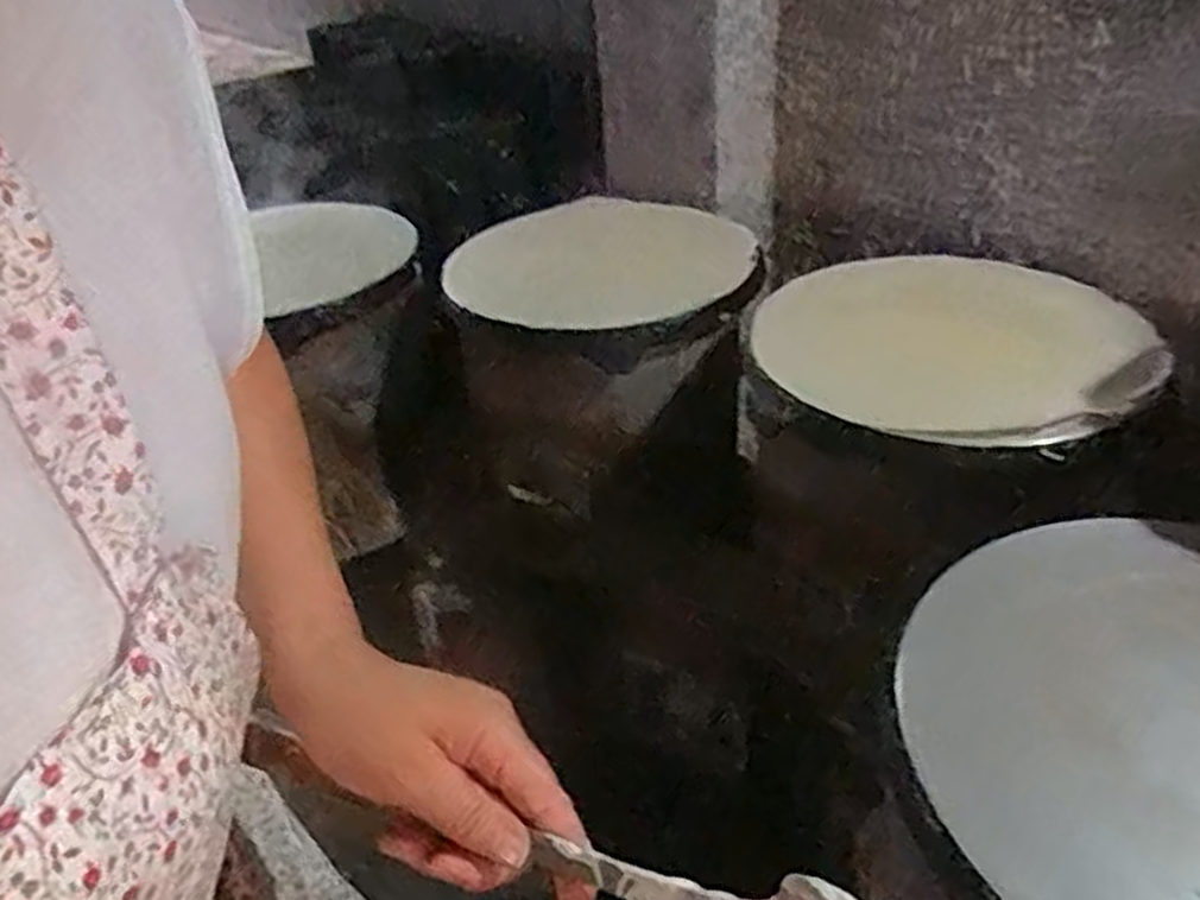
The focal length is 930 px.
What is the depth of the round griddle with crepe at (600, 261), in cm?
116.3
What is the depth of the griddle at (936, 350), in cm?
92.9
